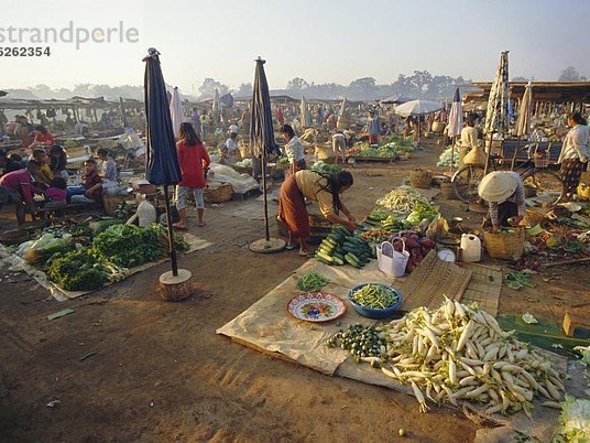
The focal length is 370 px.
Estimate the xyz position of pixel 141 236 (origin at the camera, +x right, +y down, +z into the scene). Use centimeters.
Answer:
(-269, 26, 662)

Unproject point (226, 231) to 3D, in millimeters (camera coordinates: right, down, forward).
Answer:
(-1449, 221, 7924)

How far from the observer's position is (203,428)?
304 centimetres

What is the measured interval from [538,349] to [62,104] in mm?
27390

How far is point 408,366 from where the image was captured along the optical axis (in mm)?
3426

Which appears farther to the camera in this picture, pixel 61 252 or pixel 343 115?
pixel 343 115

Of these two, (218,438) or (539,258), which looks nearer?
(218,438)

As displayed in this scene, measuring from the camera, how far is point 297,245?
689 centimetres

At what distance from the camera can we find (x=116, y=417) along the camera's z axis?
319cm

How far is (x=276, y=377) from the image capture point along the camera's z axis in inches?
140

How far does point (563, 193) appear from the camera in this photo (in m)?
8.87

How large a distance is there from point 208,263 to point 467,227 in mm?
5065

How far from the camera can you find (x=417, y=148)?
20.2 meters

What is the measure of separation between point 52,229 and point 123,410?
5543mm

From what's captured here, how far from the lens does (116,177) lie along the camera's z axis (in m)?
9.66

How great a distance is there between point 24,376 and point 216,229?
15.2ft

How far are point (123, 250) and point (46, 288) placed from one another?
3.86 feet

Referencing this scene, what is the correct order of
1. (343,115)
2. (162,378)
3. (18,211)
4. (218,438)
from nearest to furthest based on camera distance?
(218,438)
(162,378)
(18,211)
(343,115)

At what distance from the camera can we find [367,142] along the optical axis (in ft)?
65.0

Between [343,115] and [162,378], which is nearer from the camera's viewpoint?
[162,378]

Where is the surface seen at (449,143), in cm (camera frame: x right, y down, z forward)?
(916, -459, 2171)

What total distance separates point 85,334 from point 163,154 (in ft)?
7.70

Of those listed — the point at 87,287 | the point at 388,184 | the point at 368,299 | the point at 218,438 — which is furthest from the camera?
the point at 388,184
